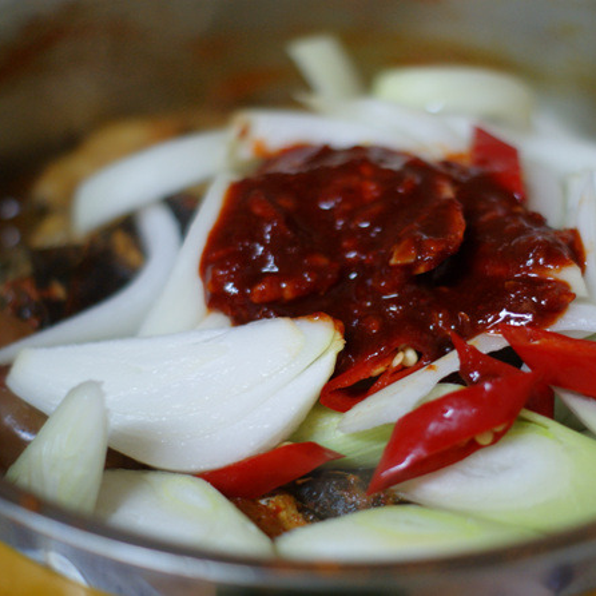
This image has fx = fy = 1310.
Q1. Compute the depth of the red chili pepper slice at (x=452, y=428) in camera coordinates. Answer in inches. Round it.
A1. 10 in.

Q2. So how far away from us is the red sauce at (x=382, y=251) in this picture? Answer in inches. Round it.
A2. 11 in.

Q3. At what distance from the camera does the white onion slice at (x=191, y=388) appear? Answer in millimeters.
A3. 261 mm.

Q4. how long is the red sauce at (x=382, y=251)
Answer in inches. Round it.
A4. 3 in.

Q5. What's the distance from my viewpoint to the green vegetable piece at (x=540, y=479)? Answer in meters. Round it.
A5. 0.24 m.

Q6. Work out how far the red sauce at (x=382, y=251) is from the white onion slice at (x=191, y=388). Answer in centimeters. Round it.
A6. 5 cm.

